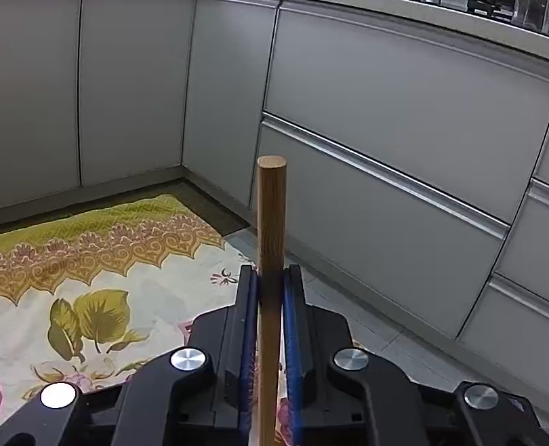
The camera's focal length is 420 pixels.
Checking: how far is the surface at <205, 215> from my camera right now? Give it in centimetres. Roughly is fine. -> 143
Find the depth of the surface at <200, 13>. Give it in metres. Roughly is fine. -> 1.23
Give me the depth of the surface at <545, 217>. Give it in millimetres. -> 690
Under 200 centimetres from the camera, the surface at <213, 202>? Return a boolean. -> true
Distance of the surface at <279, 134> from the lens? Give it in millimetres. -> 1137
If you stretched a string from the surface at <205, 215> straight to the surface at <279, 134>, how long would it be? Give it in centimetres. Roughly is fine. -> 44
